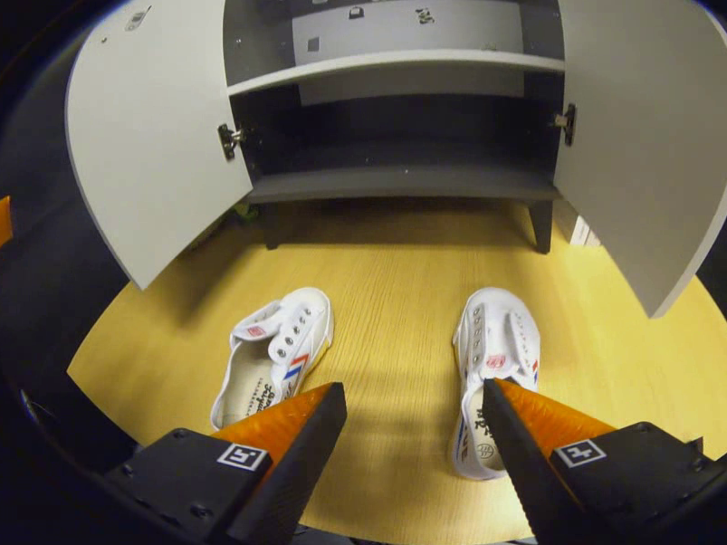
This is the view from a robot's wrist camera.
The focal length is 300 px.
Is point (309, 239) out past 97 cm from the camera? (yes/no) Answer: no
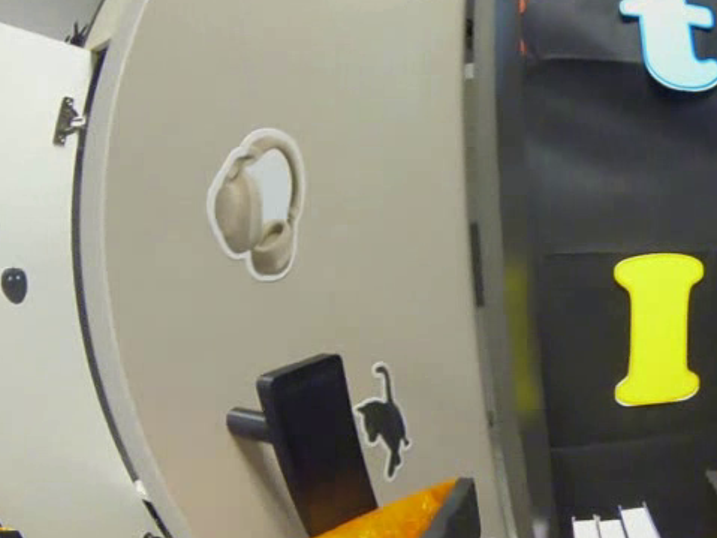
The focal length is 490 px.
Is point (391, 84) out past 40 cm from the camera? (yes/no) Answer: no
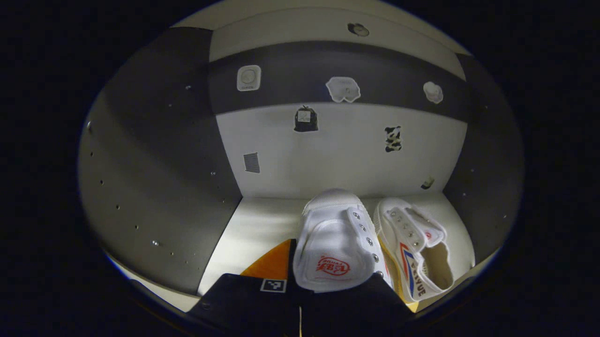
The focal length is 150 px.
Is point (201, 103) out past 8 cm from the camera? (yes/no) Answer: yes
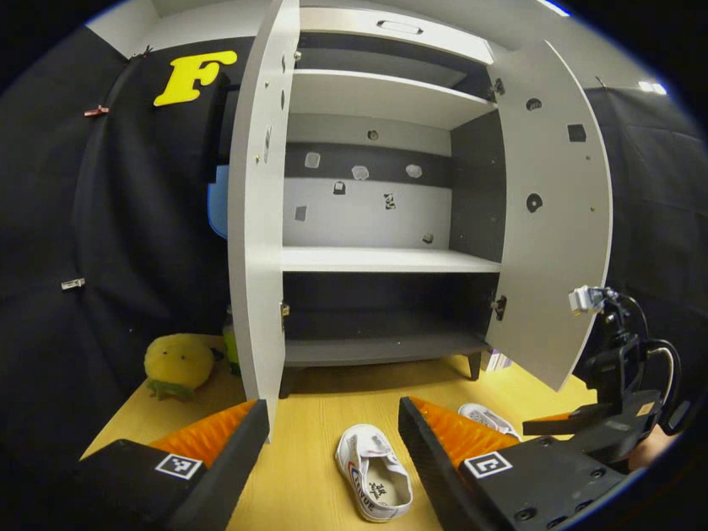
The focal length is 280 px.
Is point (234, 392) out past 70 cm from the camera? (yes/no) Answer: no
